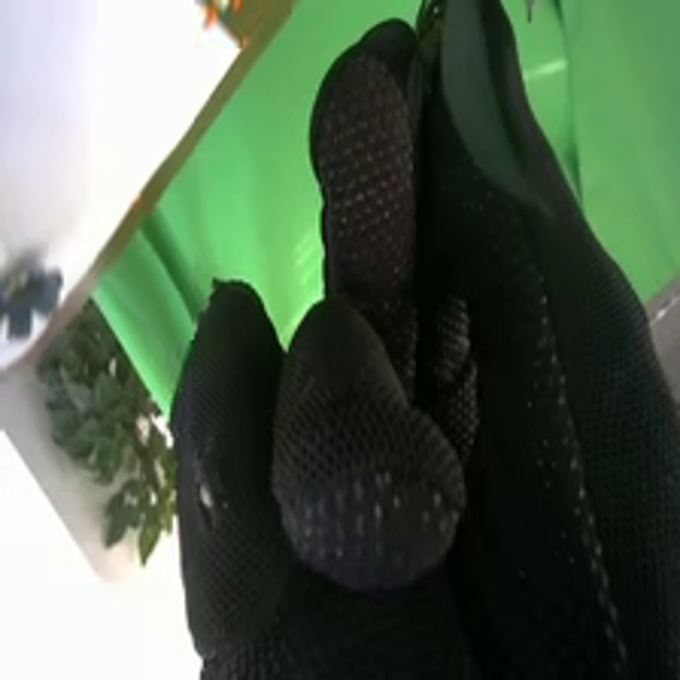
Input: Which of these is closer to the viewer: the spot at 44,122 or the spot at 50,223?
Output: The spot at 44,122
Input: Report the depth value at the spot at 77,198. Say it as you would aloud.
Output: Two hundred fifty-nine millimetres
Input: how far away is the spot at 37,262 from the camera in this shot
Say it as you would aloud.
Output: Two hundred sixty-three millimetres
